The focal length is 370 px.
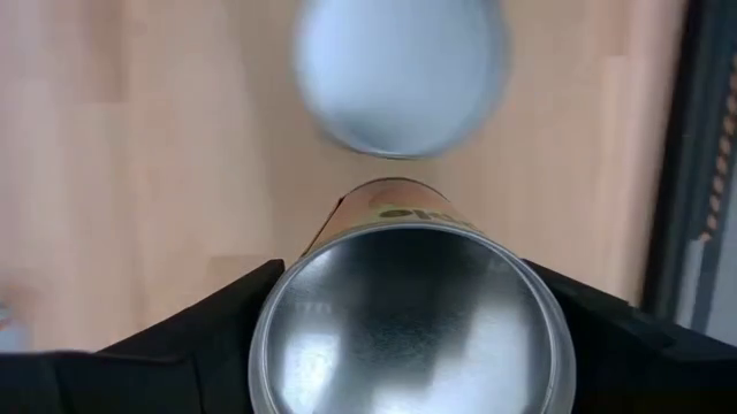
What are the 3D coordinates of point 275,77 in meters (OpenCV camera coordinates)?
(-0.060, -0.089, 0.251)

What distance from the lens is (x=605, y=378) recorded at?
69 mm

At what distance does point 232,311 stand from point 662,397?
7.4 cm

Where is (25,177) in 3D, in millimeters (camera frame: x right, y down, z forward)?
(-225, -21, 246)

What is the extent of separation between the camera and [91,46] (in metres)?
0.237

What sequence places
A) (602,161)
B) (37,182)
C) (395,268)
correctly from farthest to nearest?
(602,161) → (37,182) → (395,268)

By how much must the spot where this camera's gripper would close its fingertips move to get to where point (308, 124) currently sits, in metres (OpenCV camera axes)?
(-0.050, -0.077, 0.149)

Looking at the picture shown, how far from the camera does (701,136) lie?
282mm

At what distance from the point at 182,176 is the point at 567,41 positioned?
11.33 inches

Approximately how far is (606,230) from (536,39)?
15.8 cm

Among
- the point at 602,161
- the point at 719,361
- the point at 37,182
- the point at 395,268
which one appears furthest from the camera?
the point at 602,161

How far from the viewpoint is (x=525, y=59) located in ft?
0.868

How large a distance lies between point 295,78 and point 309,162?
0.057 m

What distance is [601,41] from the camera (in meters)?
0.270

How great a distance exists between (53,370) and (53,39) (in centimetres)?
28.6

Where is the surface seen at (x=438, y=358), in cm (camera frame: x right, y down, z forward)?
(1.5, 3.2, 7.9)

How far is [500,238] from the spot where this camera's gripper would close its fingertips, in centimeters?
20.1

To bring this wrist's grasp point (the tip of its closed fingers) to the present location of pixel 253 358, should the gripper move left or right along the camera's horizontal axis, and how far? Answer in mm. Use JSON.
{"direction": "left", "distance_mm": 33}

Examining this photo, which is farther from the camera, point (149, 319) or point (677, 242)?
point (677, 242)

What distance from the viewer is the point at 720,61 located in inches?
10.69

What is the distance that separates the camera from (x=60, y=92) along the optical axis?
0.786 ft

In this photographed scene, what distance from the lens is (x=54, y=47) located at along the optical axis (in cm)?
23.5

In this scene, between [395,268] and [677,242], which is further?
[677,242]

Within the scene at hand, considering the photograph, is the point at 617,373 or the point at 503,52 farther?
the point at 503,52

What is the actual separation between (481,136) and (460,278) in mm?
214

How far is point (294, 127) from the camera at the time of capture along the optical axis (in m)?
0.257

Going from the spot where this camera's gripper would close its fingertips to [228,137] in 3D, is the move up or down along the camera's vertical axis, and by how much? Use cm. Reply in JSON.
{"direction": "up", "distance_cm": 6.8}
